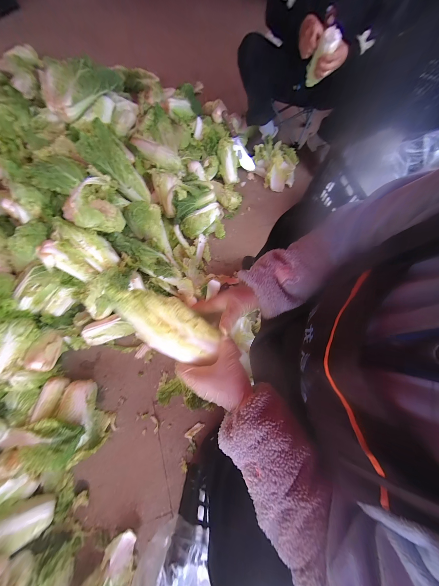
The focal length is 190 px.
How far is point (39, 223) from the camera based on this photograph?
0.60 meters

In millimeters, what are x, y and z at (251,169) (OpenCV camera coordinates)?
(186, -706, 1067)

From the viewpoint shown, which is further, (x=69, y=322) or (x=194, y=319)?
(x=69, y=322)

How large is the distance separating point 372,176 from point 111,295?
1.30m

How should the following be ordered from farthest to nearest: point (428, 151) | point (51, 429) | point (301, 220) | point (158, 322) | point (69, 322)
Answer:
point (428, 151) > point (69, 322) > point (51, 429) > point (301, 220) > point (158, 322)

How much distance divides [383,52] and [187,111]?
845 millimetres

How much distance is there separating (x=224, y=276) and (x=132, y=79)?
4.070 ft

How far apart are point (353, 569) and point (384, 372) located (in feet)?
0.52

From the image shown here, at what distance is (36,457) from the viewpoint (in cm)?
50.0

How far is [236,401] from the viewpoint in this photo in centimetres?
24.8

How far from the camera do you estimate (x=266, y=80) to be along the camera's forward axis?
1013 millimetres

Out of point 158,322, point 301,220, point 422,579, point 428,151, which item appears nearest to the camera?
point 422,579

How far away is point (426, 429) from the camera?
0.13m

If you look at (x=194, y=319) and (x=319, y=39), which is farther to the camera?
(x=319, y=39)

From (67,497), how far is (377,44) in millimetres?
1889

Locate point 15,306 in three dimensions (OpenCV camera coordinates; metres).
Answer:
(-0.644, 0.044, 0.588)

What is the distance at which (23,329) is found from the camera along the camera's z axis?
1.926ft

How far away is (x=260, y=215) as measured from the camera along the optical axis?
38.45 inches

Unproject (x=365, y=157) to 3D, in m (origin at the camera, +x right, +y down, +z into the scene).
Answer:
(0.693, -0.646, 0.884)

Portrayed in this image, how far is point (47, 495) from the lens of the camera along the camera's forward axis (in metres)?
0.54

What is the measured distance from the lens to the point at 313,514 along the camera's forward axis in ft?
0.63

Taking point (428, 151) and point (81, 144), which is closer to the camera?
point (81, 144)
